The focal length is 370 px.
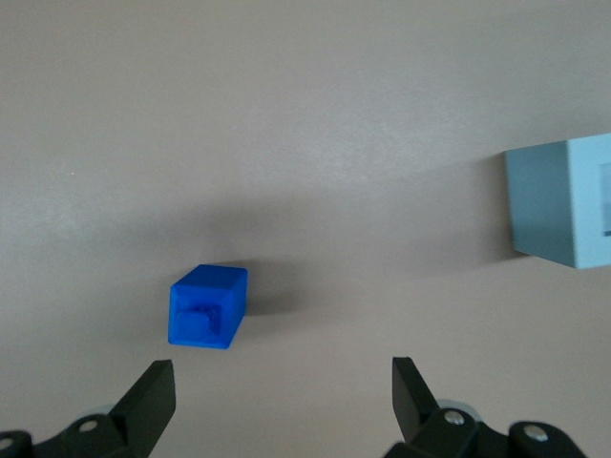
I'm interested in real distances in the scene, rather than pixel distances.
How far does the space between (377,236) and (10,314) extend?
347mm

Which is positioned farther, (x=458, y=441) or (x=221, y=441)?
(x=221, y=441)

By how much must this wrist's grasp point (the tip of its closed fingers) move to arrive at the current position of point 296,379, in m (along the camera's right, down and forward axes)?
(-0.003, 0.089, 0.192)

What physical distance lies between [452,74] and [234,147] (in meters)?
0.199

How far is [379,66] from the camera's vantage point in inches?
12.38

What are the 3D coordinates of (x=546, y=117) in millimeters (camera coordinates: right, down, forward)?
(208, -98, 320)

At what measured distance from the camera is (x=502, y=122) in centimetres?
32.0

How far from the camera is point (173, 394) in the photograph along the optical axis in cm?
13.7

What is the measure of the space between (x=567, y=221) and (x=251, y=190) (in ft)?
0.801

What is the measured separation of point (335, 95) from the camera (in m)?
0.317

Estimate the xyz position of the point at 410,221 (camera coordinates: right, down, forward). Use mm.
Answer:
(91, -7, 330)

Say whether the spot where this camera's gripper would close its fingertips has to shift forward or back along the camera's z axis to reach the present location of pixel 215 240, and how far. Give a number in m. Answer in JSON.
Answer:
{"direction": "forward", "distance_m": 0.176}

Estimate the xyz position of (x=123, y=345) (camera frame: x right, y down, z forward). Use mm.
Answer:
(-175, 109, 342)

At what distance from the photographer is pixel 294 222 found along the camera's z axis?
0.330 meters

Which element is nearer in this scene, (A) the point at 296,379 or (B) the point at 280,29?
(B) the point at 280,29

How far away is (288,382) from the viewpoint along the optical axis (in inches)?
13.69

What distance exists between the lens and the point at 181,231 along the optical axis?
33.0 centimetres

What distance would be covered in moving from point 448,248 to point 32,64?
15.60 inches

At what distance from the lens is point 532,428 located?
88 millimetres

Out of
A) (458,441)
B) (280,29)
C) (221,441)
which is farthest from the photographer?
(221,441)

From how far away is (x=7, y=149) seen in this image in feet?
1.050

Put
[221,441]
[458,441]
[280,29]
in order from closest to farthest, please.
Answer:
[458,441] → [280,29] → [221,441]

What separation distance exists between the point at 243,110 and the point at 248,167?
49 mm

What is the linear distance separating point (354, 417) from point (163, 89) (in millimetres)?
349

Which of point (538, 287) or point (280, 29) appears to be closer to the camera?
point (280, 29)

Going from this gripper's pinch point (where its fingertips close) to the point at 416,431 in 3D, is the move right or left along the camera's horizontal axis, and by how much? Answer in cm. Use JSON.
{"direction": "right", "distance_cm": 4.0}

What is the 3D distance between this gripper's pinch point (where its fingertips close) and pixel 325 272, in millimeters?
182
